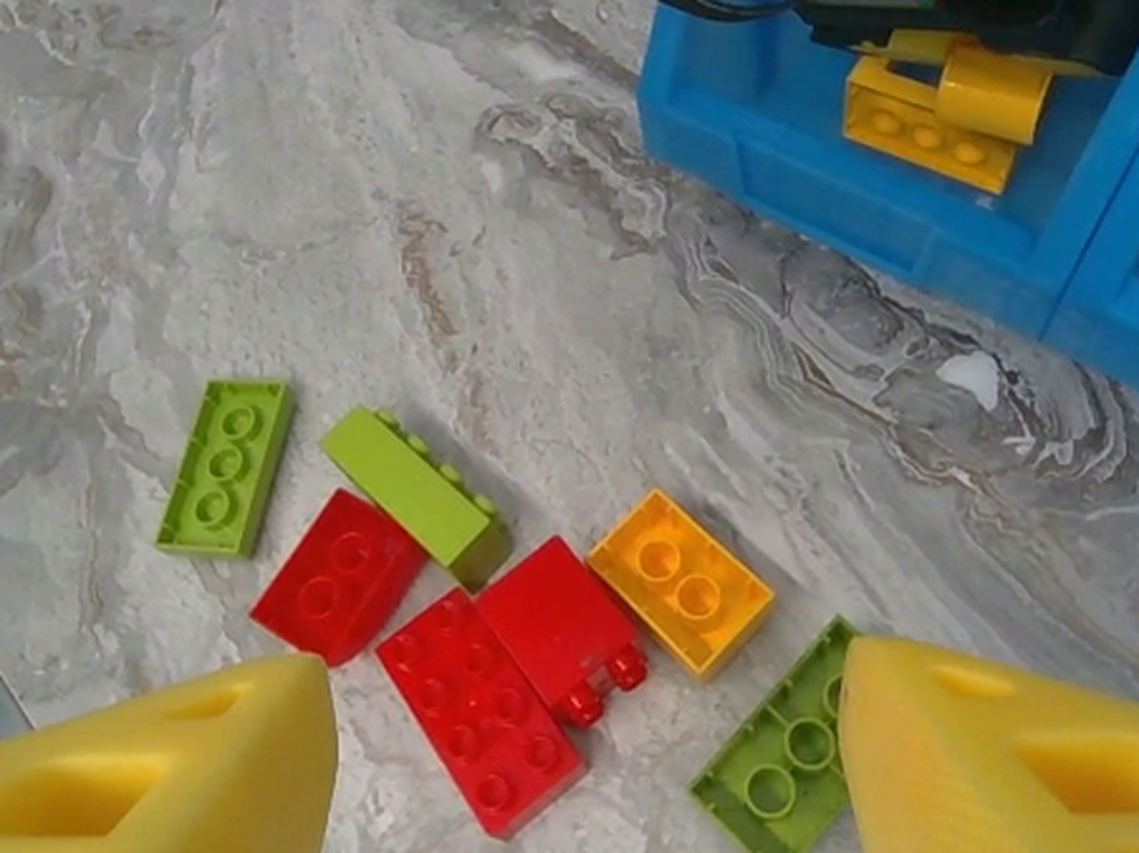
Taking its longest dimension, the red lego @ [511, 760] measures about 6.4 cm.
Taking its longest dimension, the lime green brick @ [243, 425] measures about 6.4 cm.
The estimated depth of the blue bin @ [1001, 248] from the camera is 28.8 cm.
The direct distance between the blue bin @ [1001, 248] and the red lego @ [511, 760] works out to 20.3 cm.
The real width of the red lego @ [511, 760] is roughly 3.1 cm.
